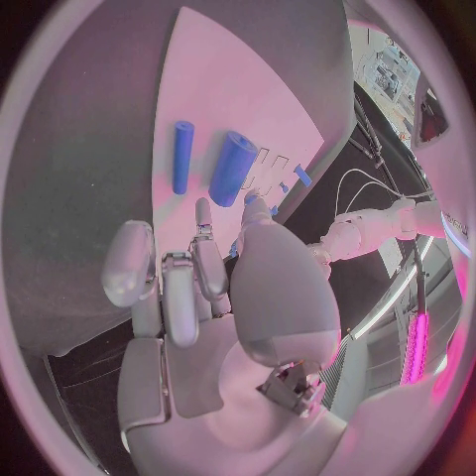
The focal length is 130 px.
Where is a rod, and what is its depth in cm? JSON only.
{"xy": [182, 155], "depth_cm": 8.7}
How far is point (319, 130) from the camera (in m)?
0.215
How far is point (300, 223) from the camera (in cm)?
77.9
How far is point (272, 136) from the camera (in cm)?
15.1
